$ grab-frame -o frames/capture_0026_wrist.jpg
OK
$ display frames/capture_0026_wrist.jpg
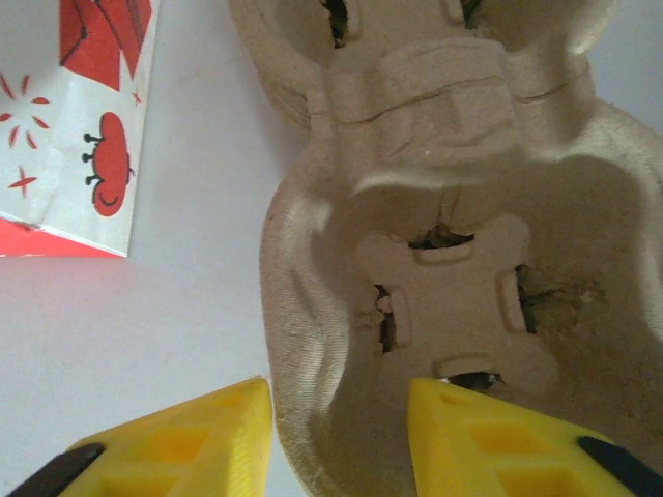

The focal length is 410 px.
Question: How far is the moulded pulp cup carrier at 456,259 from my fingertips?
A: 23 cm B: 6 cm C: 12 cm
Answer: B

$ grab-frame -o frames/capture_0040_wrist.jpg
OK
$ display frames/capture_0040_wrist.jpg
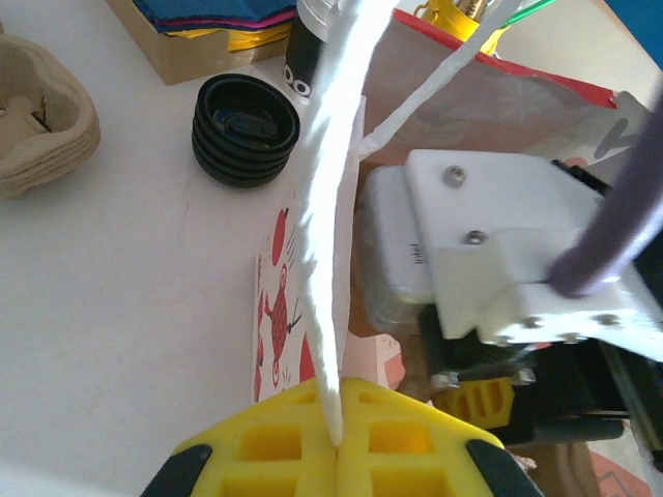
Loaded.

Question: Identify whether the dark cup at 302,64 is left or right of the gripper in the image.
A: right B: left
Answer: B

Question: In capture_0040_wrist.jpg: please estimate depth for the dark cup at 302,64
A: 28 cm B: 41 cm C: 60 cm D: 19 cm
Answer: B

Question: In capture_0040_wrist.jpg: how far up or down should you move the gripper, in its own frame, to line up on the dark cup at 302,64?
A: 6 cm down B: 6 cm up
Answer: B

